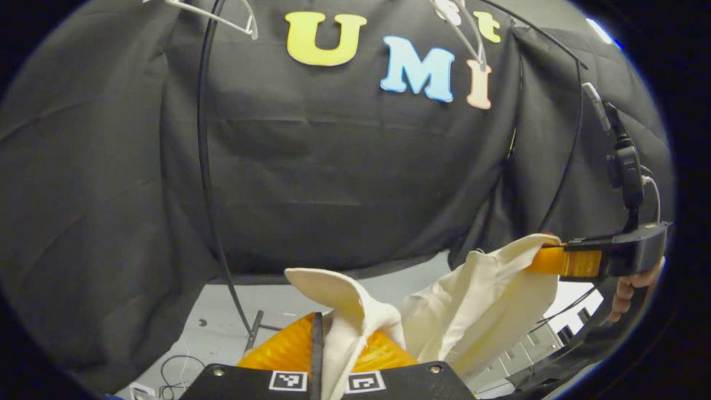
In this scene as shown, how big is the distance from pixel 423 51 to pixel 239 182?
1.01 metres

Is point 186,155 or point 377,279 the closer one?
point 186,155

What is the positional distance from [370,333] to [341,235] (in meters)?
1.02

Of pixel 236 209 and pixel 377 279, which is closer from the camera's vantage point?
pixel 236 209

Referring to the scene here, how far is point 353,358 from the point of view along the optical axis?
0.268 feet

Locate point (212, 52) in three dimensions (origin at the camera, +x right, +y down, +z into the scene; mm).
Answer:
(-495, -625, 567)

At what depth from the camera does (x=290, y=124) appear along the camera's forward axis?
0.80 metres

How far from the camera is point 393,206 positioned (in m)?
1.11

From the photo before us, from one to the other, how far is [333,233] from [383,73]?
0.83 metres

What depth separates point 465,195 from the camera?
1214 mm

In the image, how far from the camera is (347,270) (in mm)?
1272

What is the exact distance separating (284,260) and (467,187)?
1.08 meters

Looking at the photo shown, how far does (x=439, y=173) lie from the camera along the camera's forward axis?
1.09 m

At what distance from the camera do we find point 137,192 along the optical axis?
1.840ft

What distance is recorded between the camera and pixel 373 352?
3.55 inches

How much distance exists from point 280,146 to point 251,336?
3.162 ft

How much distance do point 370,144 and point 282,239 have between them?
2.055 feet

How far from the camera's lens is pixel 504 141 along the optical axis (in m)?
1.04

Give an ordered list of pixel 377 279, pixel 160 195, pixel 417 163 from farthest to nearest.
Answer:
pixel 377 279 > pixel 417 163 > pixel 160 195

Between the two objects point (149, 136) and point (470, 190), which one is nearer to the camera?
point (149, 136)

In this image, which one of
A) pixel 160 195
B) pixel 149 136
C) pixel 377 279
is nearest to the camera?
pixel 149 136

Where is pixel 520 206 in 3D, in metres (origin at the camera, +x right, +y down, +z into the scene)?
(0.999, 0.041, 1.152)

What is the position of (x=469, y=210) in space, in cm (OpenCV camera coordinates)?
(68.8, 7.0, 128.1)
